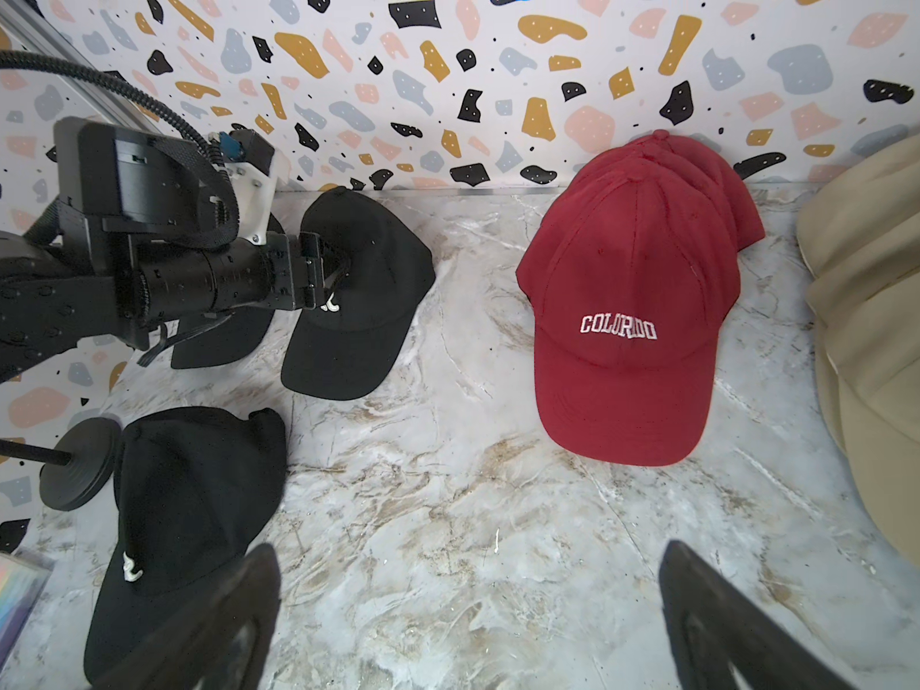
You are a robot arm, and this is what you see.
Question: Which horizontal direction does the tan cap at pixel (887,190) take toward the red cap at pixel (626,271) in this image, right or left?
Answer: left

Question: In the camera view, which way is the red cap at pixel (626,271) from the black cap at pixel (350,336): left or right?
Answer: right

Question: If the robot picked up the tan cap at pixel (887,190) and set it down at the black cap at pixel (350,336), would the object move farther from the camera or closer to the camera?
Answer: farther

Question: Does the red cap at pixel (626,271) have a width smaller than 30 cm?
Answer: yep

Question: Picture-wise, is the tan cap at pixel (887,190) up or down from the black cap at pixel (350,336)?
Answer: up

